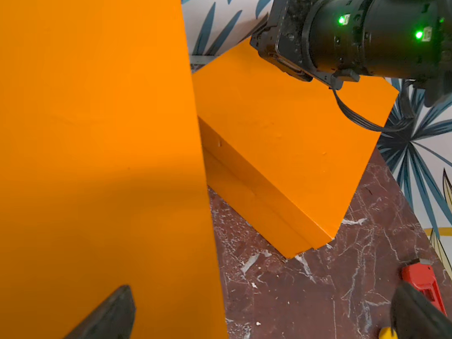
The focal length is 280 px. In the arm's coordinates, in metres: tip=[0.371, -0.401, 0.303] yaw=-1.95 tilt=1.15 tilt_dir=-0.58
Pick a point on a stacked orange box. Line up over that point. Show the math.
Stacked orange box: at (15, 104)
Going straight down, the gripper lands at: (219, 311)
Error right in the image ≈ -0.115 m
Error up in the image ≈ 0.080 m
Image right, in the arm's axes = (cos(yaw), sin(yaw)) = (cos(-1.95), sin(-1.95)) = (-0.370, -0.929)
Image up, in the arm's axes = (-sin(yaw), cos(yaw)) = (0.929, -0.370)
Move = error right × image right + error up × image up = -0.115 × (-0.370, -0.929) + 0.080 × (0.929, -0.370) = (0.117, 0.077) m
Target = tip + move = (0.371, -0.401) + (0.117, 0.077) = (0.488, -0.324) m
Length of the move = √(0.117² + 0.077²) = 0.140 m
Lined up before moving (within 0.02 m)? 0.140 ≥ 0.02, so no
